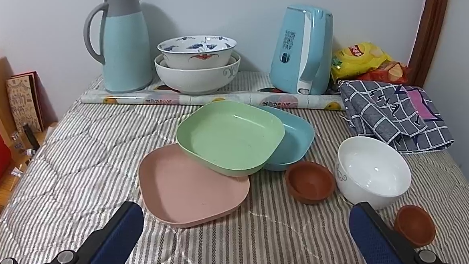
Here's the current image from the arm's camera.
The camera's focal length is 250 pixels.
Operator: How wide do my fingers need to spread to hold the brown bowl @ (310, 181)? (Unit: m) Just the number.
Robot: 0.070
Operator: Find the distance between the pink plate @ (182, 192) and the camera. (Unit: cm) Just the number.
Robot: 32.7
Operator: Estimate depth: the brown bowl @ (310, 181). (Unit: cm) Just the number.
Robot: 35.2
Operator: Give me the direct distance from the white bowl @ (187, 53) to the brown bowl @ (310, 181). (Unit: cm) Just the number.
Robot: 32.5
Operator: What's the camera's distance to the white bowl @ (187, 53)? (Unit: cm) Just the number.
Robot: 45.3
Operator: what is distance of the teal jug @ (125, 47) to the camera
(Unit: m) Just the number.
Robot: 0.475
